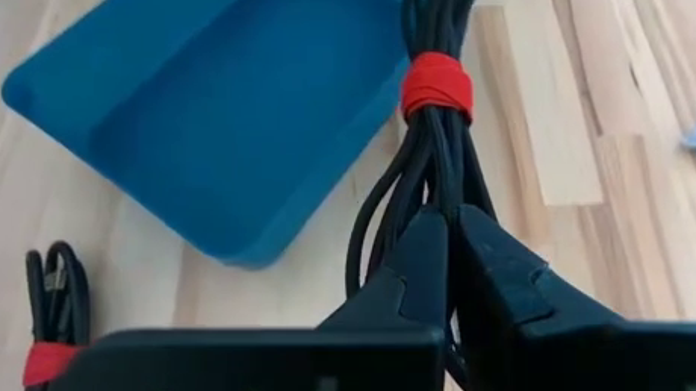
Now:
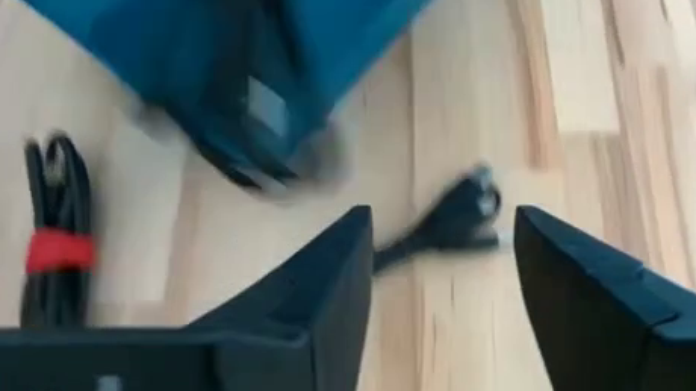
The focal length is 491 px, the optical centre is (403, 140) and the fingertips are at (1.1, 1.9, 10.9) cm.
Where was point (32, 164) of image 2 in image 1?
[33, 277]
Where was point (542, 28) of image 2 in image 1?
[521, 104]
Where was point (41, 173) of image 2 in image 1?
[42, 285]
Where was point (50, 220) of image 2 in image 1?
[49, 334]
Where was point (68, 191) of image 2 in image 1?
[68, 300]
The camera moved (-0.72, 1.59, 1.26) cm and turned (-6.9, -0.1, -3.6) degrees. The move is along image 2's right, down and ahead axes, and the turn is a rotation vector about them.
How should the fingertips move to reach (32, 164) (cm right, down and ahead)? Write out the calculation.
In image 1: (33, 277)
Lens distortion: small, but the point shifts too little to triangulate reliably
Estimated depth ~ 26.6 cm
Right of the camera ~ -20.3 cm
Down from the camera ~ 1.3 cm
From the fingertips = (right, down, depth) - fingertips = (-20.3, 1.3, 26.6) - (1.1, 1.9, 10.9) = (-21.4, -0.6, 15.7) cm
Between the fingers? no
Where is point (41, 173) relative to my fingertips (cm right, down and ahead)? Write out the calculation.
In image 1: (42, 285)
Lens distortion: small
With the camera's turn undone = (42, 285) rotated by (6.9, 0.1, 3.6) degrees = (46, 200)
Disparity in y = 200 - 173 = 27 px
Pixels from centre = 200 - 140 = 60 px
Depth = (focal length * move down - pixels from centre * move ahead) / disparity = (491 * 1.59 - 60 * 1.26) / 27 = (780.69 - 75.6) / 27 = 705.09 / 27 = 26.1 cm
Right of the camera ~ -19.5 cm
Down from the camera ~ 1.8 cm
From the fingertips = (right, down, depth) - fingertips = (-19.5, 1.8, 26.1) - (1.1, 1.9, 10.9) = (-20.6, -0.1, 15.2) cm
Between the fingers? no
